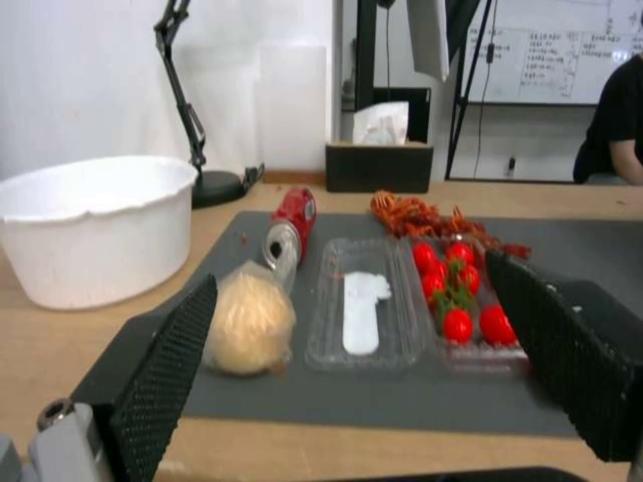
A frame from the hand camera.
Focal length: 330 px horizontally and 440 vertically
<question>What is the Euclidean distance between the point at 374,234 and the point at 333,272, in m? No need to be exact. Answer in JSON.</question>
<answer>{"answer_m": 0.14}</answer>
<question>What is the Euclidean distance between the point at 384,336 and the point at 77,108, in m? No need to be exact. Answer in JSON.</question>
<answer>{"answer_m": 0.92}</answer>
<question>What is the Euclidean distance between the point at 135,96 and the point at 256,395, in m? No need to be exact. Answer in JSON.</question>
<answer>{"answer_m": 0.78}</answer>
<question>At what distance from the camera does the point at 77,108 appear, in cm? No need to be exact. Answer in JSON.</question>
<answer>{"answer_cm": 84}</answer>
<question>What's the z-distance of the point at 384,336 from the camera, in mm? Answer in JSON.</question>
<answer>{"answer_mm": 322}</answer>
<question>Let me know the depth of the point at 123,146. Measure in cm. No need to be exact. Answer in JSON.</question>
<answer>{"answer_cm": 86}</answer>
